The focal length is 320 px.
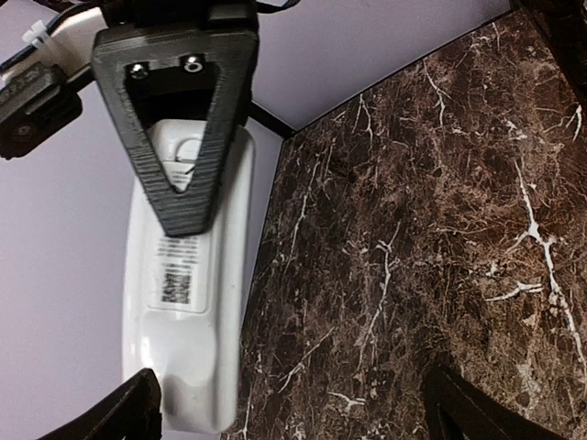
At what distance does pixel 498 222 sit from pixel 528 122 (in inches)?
6.00

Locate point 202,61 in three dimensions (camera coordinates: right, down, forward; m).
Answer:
(-0.031, -0.059, 0.103)

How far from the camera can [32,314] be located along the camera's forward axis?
44.6 centimetres

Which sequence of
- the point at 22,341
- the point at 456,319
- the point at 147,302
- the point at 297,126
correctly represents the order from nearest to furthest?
the point at 147,302 → the point at 456,319 → the point at 22,341 → the point at 297,126

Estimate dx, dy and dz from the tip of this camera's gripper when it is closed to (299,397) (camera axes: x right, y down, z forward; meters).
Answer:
(0.020, 0.239, 0.376)

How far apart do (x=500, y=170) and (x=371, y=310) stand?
269 mm

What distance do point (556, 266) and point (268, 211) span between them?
27.19 inches

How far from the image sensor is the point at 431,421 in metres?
0.08

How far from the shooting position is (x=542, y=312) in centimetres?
24.5

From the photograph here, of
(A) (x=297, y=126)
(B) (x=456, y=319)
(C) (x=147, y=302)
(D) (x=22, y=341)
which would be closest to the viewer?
(C) (x=147, y=302)

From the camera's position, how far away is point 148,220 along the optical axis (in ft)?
0.36

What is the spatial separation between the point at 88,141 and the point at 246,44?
659 millimetres

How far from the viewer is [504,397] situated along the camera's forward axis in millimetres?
239

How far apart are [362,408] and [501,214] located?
0.31 metres

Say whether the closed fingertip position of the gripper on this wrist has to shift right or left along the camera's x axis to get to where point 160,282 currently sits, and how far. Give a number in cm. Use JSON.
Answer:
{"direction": "left", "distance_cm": 4.7}

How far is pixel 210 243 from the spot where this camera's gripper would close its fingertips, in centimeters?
5.8

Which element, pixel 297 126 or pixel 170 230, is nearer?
pixel 170 230

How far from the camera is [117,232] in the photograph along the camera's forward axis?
1.966 ft

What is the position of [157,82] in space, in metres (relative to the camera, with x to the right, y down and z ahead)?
(-0.050, -0.054, 0.108)

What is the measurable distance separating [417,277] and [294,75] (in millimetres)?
604

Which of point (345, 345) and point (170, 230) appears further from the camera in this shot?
point (345, 345)

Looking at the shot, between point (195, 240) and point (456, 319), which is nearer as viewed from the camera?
point (195, 240)

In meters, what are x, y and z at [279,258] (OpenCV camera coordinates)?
(-0.014, 0.079, 0.679)

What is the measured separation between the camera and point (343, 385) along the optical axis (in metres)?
0.42

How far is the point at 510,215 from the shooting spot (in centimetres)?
31.6

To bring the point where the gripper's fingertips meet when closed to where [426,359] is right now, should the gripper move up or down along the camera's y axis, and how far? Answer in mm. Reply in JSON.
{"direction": "down", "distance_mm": 116}

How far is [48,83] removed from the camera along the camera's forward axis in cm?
10.3
